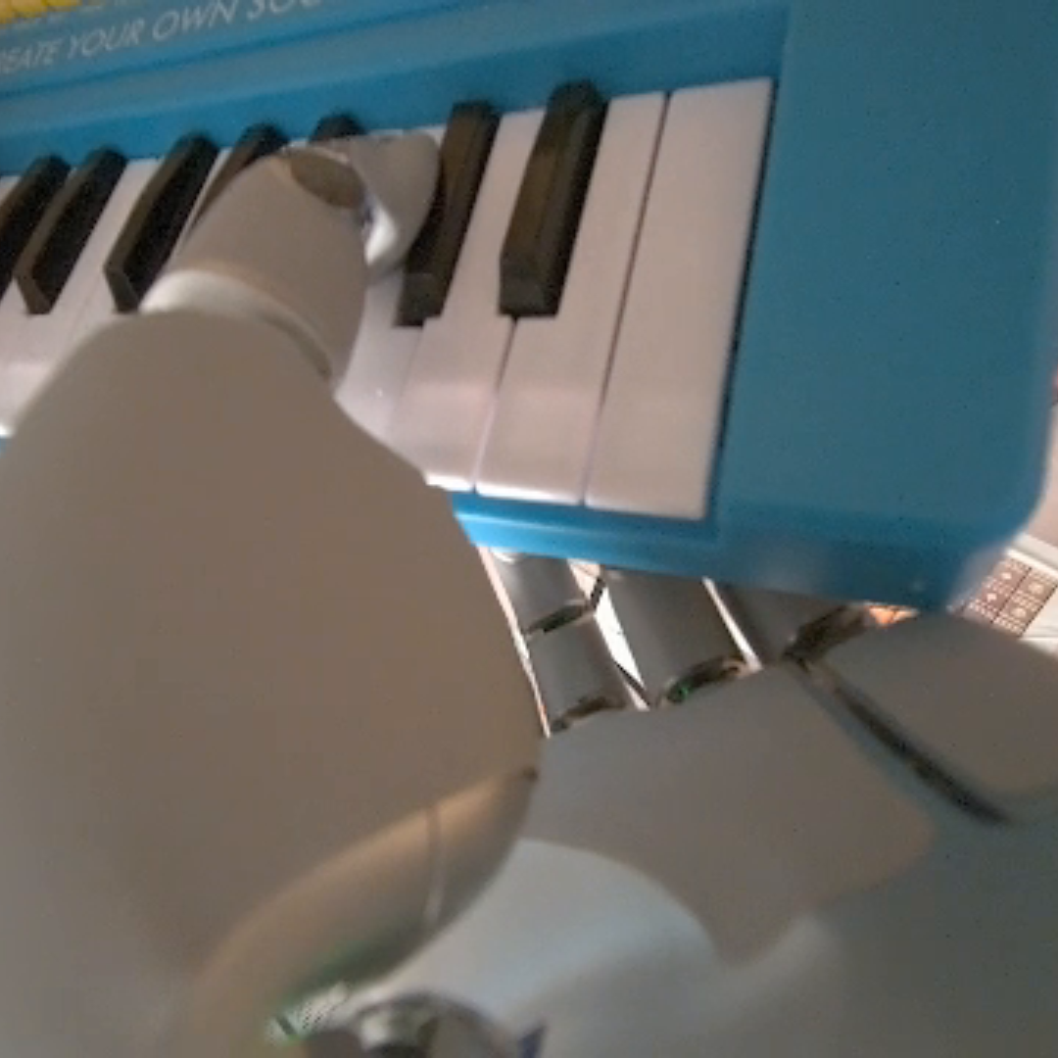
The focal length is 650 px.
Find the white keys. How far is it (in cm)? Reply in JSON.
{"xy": [553, 377], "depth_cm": 8.7}
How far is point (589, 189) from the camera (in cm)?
9.4
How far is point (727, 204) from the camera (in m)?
0.086
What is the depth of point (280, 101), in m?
0.114
